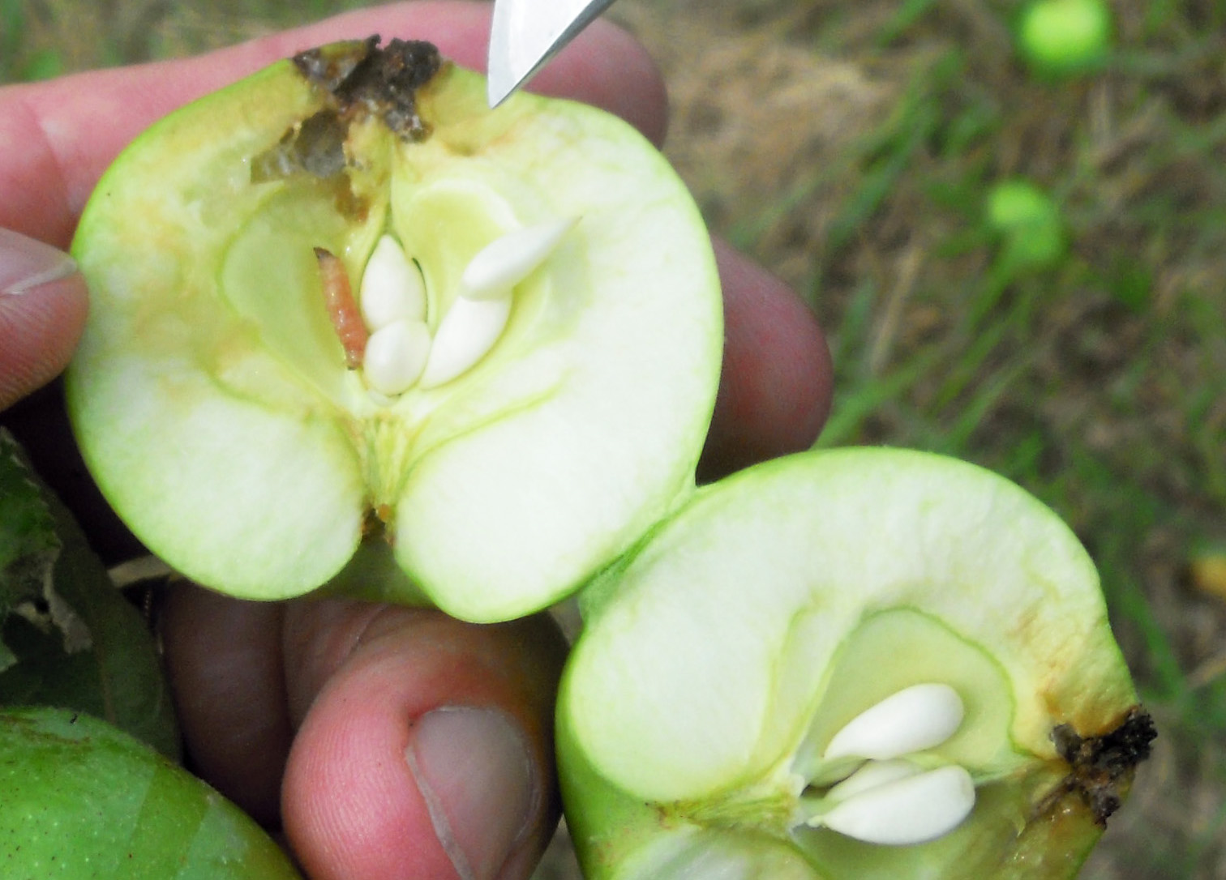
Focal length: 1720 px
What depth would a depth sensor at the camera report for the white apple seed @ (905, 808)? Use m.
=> 0.117
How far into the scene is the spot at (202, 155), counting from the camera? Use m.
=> 0.124
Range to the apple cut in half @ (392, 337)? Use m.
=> 0.127
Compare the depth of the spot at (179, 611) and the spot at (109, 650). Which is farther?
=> spot at (179, 611)
